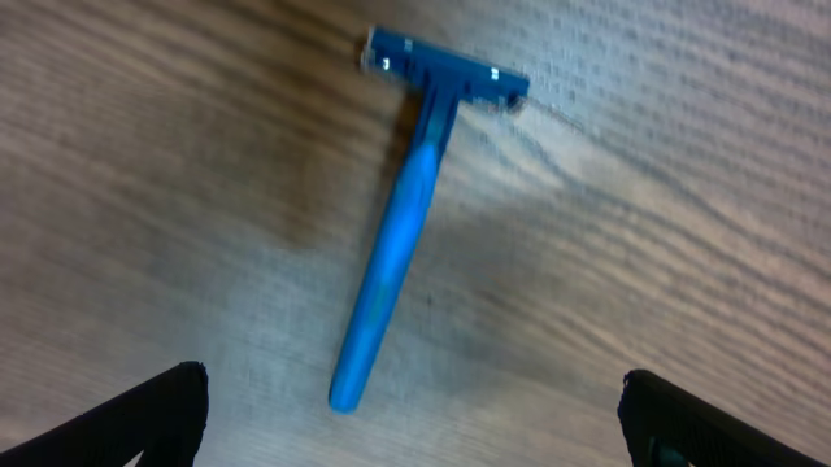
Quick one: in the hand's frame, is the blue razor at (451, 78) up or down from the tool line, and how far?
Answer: You'd move 2.4 in up.
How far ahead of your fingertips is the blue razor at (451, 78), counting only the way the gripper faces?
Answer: Around 1.7 in to go.
